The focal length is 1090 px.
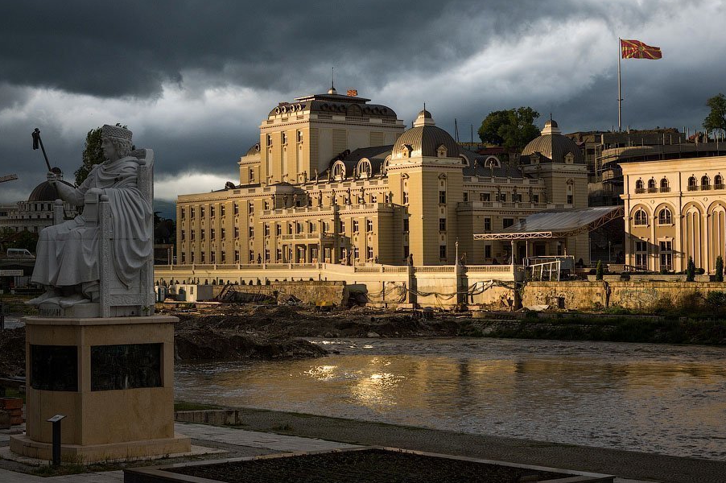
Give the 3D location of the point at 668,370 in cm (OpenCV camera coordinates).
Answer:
(1355, 573, 4894)

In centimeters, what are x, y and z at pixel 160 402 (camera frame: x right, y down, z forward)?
(-358, 284, 1927)

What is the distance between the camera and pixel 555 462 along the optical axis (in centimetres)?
2047

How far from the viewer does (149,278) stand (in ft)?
65.1

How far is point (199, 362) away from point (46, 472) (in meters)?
38.4

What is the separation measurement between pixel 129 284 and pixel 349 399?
20045 millimetres

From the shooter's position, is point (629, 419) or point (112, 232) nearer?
point (112, 232)

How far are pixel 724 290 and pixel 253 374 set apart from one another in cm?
3357

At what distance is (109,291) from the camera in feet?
62.9

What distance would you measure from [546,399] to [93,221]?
22647 mm

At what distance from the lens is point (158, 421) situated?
1928 cm

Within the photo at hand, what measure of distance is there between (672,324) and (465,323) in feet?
49.7

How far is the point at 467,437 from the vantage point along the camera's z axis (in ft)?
80.7

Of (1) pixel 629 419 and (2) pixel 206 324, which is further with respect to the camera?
(2) pixel 206 324

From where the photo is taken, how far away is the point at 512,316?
251 feet

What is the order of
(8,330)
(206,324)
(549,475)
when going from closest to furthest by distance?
(549,475) → (8,330) → (206,324)

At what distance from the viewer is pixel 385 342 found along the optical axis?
226ft

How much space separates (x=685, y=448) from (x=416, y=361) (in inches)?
1185

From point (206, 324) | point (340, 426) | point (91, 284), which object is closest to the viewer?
point (91, 284)

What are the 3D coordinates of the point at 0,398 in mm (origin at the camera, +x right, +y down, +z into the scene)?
(-8176, 3549, 24519)

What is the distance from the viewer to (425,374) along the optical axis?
159 ft

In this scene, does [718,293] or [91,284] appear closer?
[91,284]

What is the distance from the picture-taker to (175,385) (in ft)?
144
